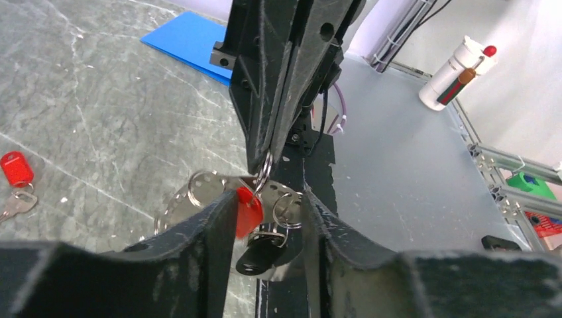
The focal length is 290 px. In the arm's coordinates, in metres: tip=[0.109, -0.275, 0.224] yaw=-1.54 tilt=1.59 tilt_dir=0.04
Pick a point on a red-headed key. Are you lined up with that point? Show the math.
Red-headed key: pixel (250, 211)
Spot straight below the gripper: (266, 197)
Gap right in the picture ≈ -0.007 m
Gap up in the picture ≈ -0.009 m
Picture right, in the arm's axes = (cos(yaw), sin(yaw)) = (cos(-1.54), sin(-1.54)) = (0.031, -1.000)
Picture up, in the arm's axes = (-sin(yaw), cos(yaw)) = (1.000, 0.031)
Move = gap right × picture right + gap up × picture up = -0.007 × (0.031, -1.000) + (-0.009) × (1.000, 0.031) = (-0.009, 0.007) m
Goal = tip + move = (0.109, -0.275) + (-0.009, 0.007) = (0.100, -0.268) m
Length of the move = √((-0.009)² + 0.007²) = 0.011 m
Lined up (within 0.02 m)? 0.011 < 0.02, so yes
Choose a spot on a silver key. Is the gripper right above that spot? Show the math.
Silver key: pixel (22, 200)
Spot straight below the gripper: (266, 197)
Gap right in the picture ≈ -0.209 m
Gap up in the picture ≈ 0.072 m
Picture right, in the arm's axes = (cos(yaw), sin(yaw)) = (cos(-1.54), sin(-1.54)) = (0.031, -1.000)
Picture up, in the arm's axes = (-sin(yaw), cos(yaw)) = (1.000, 0.031)
Move = gap right × picture right + gap up × picture up = -0.209 × (0.031, -1.000) + 0.072 × (1.000, 0.031) = (0.066, 0.211) m
Goal = tip + move = (0.109, -0.275) + (0.066, 0.211) = (0.175, -0.064) m
Length of the move = √(0.066² + 0.211²) = 0.221 m
Lined up (within 0.02 m)? 0.221 ≥ 0.02, so no
